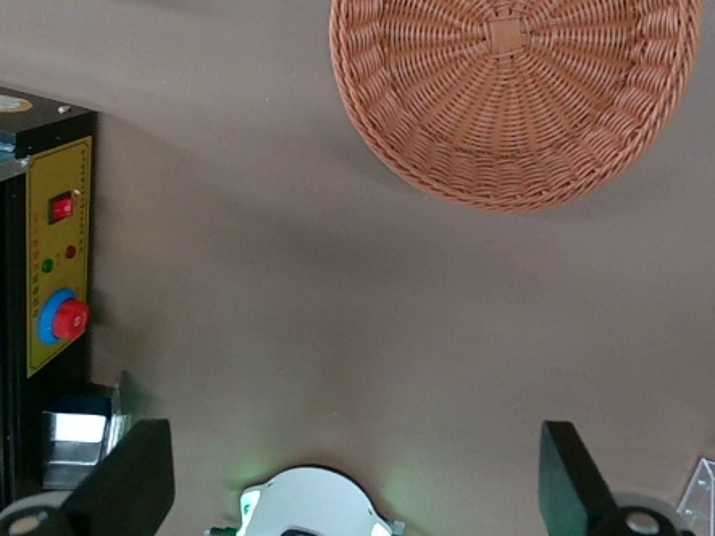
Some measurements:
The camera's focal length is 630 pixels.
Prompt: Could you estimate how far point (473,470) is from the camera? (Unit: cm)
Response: 72.7

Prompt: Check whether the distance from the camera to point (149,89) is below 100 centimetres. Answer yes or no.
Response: yes

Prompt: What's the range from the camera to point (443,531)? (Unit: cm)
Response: 77.2

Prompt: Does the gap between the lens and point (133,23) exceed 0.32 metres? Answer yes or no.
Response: yes

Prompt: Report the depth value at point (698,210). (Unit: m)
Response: 0.560

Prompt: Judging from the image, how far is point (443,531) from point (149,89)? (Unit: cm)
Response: 60.3

